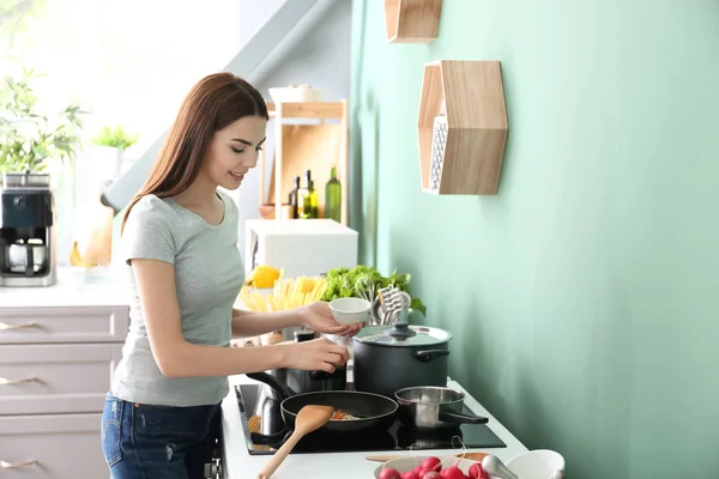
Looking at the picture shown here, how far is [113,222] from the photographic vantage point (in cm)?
398

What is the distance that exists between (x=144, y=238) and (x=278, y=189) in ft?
6.95

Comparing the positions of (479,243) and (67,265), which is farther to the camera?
(67,265)

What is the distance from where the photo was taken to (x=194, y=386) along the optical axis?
1730mm

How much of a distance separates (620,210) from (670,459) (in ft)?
1.27

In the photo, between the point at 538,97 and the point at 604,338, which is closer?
the point at 604,338

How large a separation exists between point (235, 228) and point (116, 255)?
2606mm

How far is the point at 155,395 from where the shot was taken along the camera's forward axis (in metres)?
1.70

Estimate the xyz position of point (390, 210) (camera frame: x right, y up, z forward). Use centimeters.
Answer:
(11, 11, 317)

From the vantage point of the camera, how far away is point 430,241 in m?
2.56

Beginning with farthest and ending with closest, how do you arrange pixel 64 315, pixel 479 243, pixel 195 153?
pixel 64 315 > pixel 479 243 > pixel 195 153

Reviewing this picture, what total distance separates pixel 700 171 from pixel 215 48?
12.3ft

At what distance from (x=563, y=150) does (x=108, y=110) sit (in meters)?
3.39

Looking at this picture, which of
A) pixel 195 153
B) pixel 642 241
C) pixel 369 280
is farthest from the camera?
pixel 369 280

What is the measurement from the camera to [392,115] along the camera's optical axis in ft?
10.2

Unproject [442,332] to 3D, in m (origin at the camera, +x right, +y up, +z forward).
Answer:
(0.19, -0.21, 1.88)

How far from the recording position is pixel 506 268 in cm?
188

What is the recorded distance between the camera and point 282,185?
387 centimetres

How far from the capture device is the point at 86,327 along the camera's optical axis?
3305mm

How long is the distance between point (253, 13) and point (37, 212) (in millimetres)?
1408

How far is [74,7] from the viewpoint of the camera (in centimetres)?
445

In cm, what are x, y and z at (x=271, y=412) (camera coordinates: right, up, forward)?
(-19, -38, 183)

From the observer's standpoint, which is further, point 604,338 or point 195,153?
point 195,153
